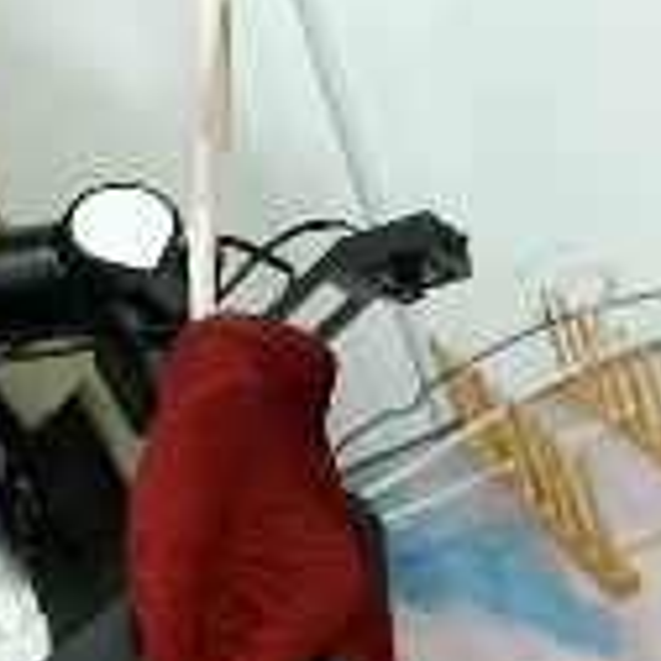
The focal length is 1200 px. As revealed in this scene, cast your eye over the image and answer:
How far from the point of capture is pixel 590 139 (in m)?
1.278

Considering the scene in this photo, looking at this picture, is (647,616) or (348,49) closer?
(647,616)

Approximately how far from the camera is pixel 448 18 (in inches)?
49.15

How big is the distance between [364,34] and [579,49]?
8.29 inches

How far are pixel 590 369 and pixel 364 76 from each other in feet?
1.212

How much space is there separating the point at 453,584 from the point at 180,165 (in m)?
0.544

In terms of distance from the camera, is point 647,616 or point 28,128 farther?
point 28,128

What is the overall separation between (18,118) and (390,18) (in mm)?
382

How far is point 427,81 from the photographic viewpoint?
126.2 cm

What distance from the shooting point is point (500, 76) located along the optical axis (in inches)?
49.71

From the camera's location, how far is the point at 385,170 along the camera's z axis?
128.1 cm

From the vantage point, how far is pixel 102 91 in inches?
47.99

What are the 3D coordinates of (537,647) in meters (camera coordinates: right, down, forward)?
(0.139, 0.213, 0.812)

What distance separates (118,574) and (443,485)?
12.43 inches

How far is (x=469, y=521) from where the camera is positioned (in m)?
1.020

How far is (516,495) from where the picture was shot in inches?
40.85

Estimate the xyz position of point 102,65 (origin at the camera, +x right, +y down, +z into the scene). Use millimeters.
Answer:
(-228, -263, 1215)

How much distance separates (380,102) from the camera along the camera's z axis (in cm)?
126.5

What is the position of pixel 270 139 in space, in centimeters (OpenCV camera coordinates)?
(-6.3, -19.4, 125.6)

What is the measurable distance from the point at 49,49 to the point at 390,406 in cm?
51.0

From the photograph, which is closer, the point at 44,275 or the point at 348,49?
the point at 44,275
